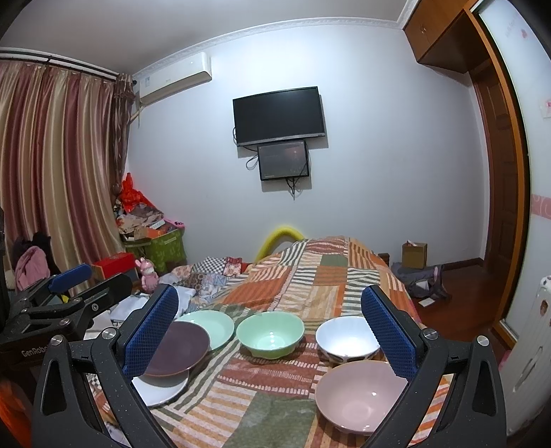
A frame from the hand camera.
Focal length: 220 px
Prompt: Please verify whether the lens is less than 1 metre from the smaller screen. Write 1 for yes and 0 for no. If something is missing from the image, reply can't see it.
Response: 0

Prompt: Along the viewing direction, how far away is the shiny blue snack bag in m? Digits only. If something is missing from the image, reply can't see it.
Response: can't see it

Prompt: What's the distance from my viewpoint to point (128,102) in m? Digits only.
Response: 1.81

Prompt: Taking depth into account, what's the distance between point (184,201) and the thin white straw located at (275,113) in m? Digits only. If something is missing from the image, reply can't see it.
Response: can't see it

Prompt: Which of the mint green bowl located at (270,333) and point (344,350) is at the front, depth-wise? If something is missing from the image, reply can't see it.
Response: point (344,350)

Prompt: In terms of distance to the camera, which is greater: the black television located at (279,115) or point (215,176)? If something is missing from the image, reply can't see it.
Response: point (215,176)

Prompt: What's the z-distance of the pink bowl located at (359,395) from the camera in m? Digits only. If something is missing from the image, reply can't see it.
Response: 0.25

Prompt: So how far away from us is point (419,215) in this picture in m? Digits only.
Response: 1.64

